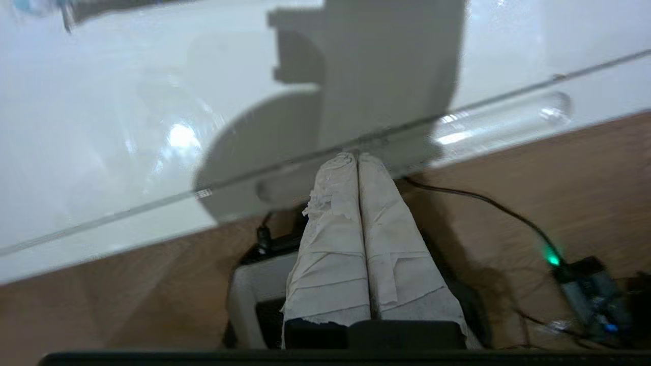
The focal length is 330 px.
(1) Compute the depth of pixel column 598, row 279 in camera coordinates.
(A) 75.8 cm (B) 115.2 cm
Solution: A
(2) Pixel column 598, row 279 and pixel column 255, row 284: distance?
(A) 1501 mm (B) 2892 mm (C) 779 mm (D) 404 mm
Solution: C
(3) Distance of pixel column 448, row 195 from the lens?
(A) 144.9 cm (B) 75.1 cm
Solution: B
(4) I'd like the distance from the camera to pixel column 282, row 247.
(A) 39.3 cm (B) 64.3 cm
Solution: B
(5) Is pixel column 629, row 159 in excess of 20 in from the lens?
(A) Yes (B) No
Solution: A
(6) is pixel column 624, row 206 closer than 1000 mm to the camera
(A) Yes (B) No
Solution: A
